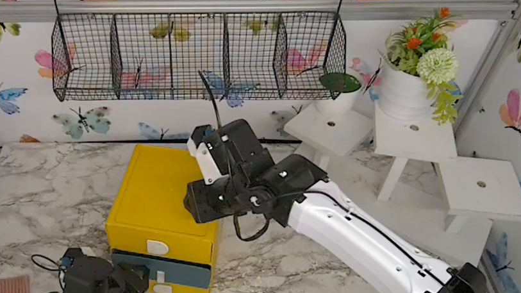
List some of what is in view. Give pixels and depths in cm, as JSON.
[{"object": "small white pot green plant", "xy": [339, 88], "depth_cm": 104.1}, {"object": "white tiered step shelf", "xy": [452, 203], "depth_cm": 92.9}, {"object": "white pot with flowers", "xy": [420, 78], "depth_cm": 86.4}]
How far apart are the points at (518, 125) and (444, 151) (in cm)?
20.9
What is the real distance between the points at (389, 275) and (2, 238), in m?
0.850
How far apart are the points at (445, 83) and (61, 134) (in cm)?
87.9
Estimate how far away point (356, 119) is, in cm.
107.2
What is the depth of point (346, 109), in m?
1.056
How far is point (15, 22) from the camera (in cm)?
100.1
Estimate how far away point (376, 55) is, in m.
0.904
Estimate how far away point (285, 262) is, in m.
1.034
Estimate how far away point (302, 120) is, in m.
1.086
